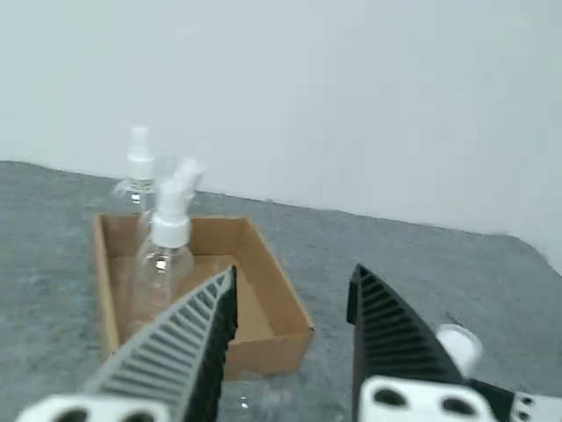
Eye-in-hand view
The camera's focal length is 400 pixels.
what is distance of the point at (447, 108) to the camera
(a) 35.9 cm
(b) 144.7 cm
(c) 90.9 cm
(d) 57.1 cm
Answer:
d
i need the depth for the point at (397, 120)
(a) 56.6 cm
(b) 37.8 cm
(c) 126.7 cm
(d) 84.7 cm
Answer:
a
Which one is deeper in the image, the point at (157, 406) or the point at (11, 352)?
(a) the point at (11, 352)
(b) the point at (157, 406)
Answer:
a
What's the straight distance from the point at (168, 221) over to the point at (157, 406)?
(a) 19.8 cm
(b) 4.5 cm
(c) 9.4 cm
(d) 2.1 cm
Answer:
a
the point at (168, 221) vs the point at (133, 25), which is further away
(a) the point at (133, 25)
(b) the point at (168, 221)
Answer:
a
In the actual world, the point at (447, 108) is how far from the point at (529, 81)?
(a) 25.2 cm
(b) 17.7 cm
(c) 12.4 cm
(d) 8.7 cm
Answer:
c
